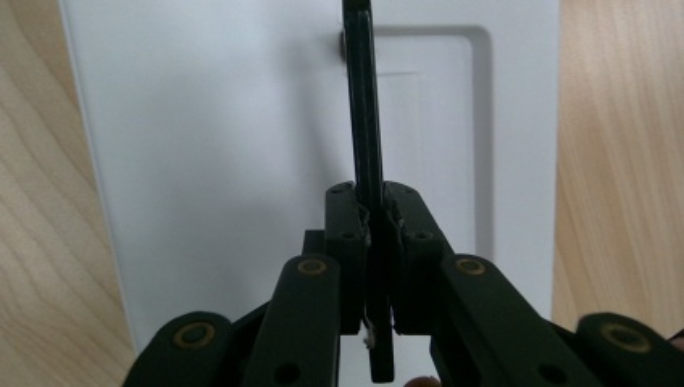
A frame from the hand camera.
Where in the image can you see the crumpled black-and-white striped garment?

No crumpled black-and-white striped garment in view, so I can't say.

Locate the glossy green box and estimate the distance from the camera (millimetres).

I don't see any glossy green box in this image.

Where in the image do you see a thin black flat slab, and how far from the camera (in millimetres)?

(360,97), 87 mm

